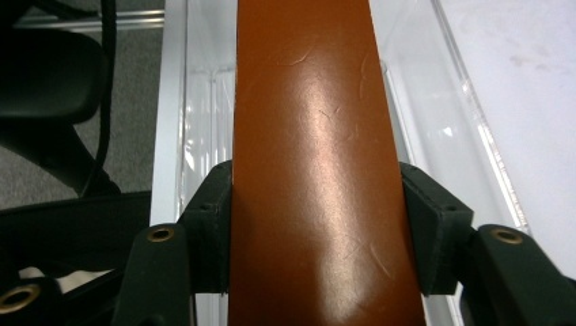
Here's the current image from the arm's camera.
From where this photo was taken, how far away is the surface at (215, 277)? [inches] 2.9 inches
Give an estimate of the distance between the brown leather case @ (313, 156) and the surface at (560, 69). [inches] 11.9 inches
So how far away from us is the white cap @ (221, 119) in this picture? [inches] The camera can't see the white cap from here.
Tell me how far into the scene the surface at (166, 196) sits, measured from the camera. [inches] 8.1 inches
